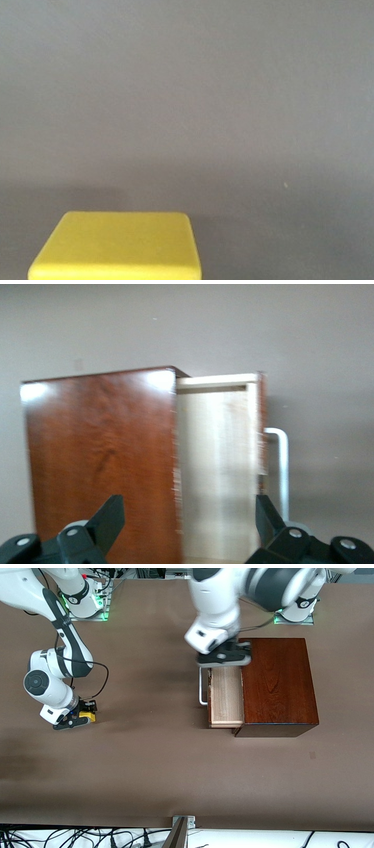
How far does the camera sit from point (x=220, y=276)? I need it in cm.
The camera is separated from point (x=220, y=276) by 21.9 centimeters.
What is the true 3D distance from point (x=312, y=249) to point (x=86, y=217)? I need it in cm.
The distance of point (x=312, y=249) from point (x=86, y=217) is about 12.9 centimeters.
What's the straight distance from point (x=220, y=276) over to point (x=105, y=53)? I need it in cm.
The actual distance between point (x=220, y=276) and point (x=105, y=53) is close to 13.3 centimeters.
